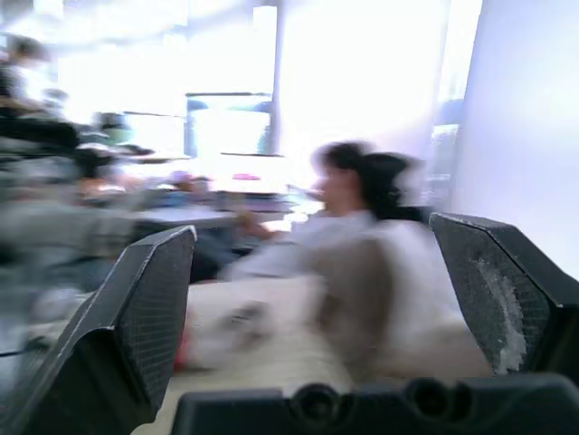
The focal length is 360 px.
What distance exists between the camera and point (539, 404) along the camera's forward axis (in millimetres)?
46

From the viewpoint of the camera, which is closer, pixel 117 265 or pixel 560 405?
pixel 560 405

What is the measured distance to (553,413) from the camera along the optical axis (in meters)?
0.045

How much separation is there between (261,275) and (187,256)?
0.946 m

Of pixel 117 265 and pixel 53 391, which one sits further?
pixel 117 265

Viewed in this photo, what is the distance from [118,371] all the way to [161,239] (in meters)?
0.030

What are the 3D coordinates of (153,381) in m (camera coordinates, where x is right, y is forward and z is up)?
(-0.028, 0.071, -0.034)

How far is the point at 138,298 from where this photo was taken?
0.221 ft

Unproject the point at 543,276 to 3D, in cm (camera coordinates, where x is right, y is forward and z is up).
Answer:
(4.7, 6.4, -1.2)

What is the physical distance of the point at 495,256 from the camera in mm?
74

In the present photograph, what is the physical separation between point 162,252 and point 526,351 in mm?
77

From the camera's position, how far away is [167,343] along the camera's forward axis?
7.9cm

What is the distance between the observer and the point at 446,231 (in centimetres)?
9.8

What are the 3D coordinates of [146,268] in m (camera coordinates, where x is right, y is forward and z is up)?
(-0.029, 0.072, -0.011)

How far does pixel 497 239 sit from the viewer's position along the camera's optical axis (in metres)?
0.075

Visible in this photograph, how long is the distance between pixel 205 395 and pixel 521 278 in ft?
0.197

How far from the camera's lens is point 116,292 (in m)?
0.066

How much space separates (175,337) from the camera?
0.085 m

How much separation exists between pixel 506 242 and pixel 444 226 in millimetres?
26
